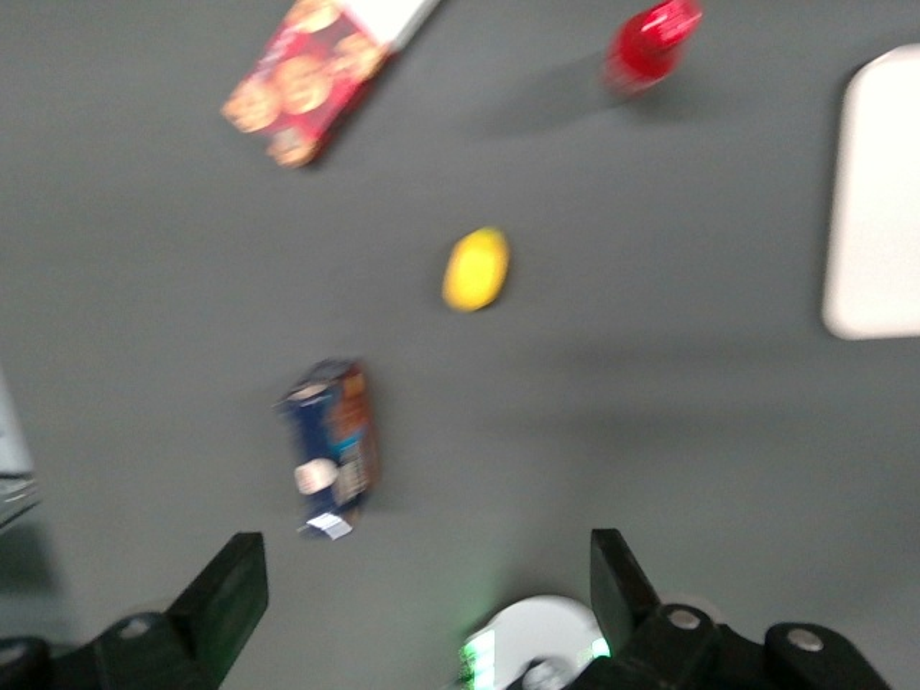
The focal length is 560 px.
[INFO] lateral correction for the lemon near (475, 270): right
[INFO] gripper approach offset of the lemon near (475, 270) (centimetres): 40
[INFO] hand-cam up/down offset from the gripper axis to the lemon near (475, 270) (centimetres; positive means down): -7
